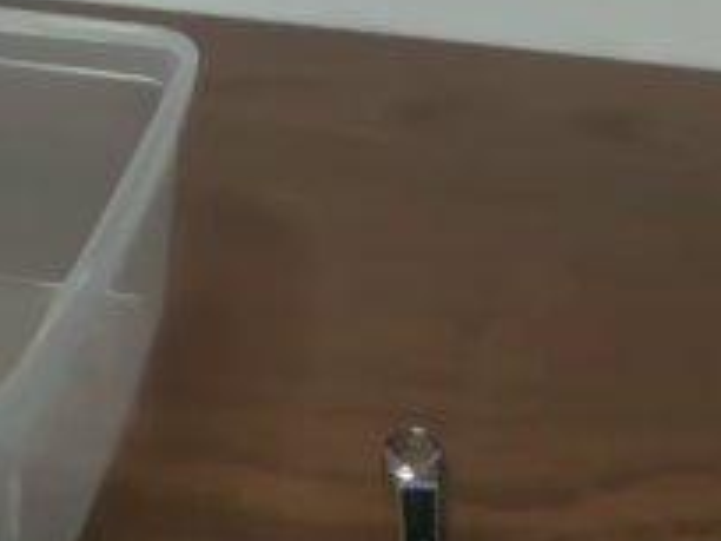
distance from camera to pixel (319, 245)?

approx. 0.439 m

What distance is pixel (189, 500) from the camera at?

approx. 0.330 m

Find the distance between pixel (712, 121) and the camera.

approx. 0.556 m

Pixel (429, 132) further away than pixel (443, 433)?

yes

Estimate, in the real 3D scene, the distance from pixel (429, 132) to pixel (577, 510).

approx. 0.227 m

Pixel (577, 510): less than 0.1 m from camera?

no

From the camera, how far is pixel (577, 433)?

approx. 0.365 m

